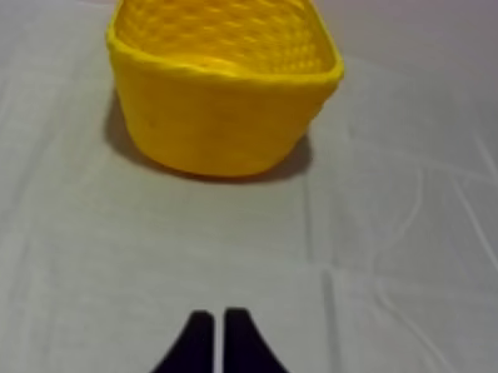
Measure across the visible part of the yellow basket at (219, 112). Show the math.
True size ≈ 15.9 cm
Edges: (116, 88), (335, 88)
Apparent size = 335 - 116 = 219 px
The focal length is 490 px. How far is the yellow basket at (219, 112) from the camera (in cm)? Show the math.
Depth = focal length * true size / apparent size = 490 * 15.9 / 219 = 35.6 cm
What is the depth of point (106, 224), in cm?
33.8
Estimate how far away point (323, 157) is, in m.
0.45
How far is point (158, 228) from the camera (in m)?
0.35
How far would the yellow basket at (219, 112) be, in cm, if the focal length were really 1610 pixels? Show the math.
Depth = focal length * true size / apparent size = 1610 * 15.9 / 219 = 116.9 cm
